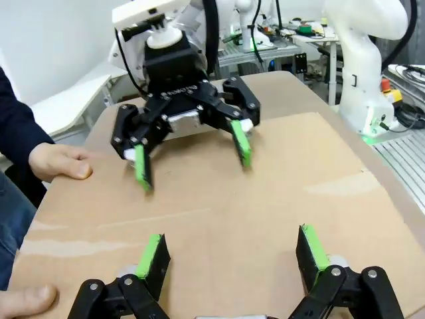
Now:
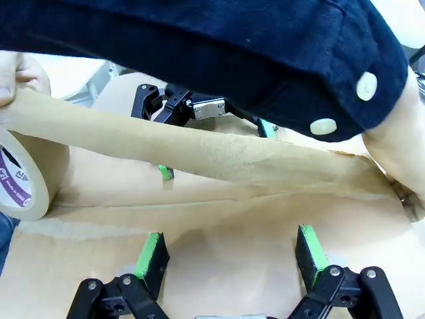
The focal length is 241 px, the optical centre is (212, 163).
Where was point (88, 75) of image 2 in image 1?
[82, 107]
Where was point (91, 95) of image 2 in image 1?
[89, 126]
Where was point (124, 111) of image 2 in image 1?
hidden
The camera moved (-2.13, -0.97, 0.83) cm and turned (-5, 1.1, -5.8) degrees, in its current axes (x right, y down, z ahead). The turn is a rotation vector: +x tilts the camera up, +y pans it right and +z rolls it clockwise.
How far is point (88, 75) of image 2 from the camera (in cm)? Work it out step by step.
Match in image 1: (82, 107)
Lens distortion: too large to triangulate
Depth by eye ≈ 75.9 cm
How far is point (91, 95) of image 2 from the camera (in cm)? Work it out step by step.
Match in image 1: (89, 126)
Lens distortion: too large to triangulate
Depth by eye ≈ 93.5 cm
